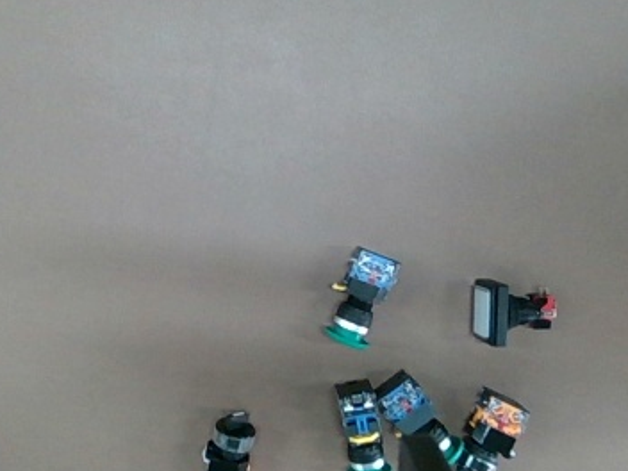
Please report the distance between the lens and the point at (257, 350).
59.0 cm
How far into the scene is the point at (173, 402), counting from the camera?
59.1 cm
Find out if the point at (86, 275) is farther than 100 cm from the camera
no
